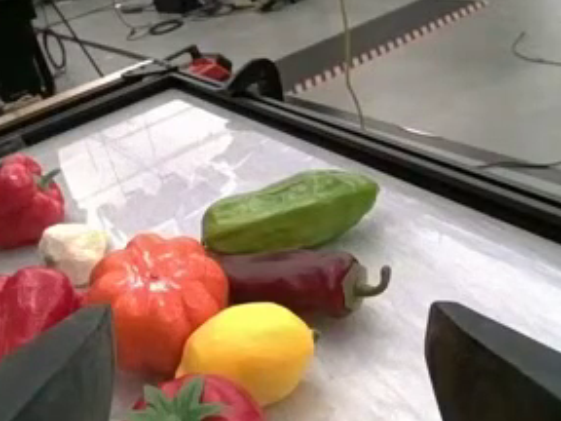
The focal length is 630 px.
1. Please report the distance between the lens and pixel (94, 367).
0.090 m
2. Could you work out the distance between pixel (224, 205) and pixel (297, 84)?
3.063 m
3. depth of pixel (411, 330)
0.365 m
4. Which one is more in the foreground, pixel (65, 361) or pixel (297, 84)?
Pixel (65, 361)
